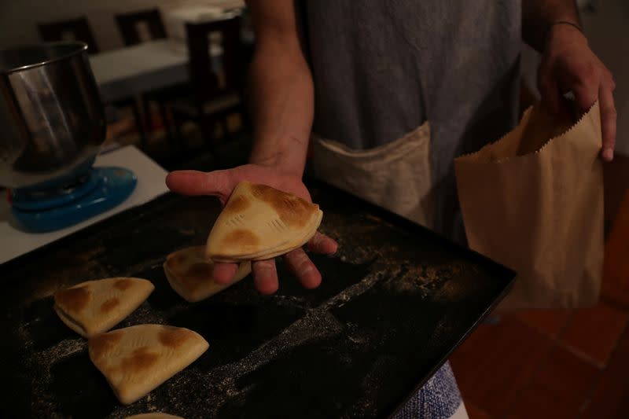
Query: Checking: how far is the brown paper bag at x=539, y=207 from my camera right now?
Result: 771 millimetres
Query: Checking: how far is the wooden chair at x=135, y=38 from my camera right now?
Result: 3228 millimetres
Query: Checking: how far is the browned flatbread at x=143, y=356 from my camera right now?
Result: 692 millimetres
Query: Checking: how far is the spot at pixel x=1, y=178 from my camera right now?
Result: 829 millimetres
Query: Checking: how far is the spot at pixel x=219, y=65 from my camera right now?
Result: 2480 millimetres
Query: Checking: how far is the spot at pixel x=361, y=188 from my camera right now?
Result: 998 millimetres
